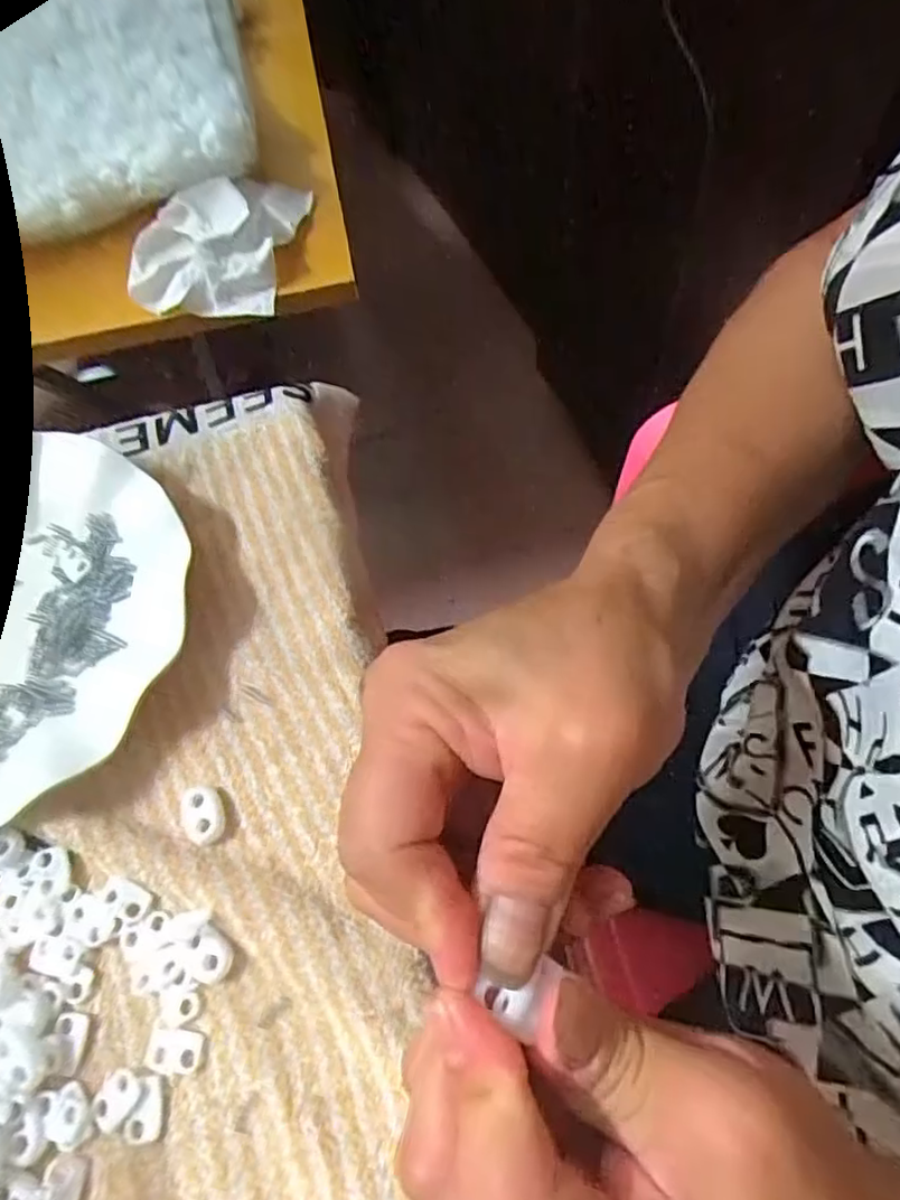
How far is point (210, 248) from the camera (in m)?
0.395
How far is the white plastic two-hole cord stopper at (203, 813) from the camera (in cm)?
27.1
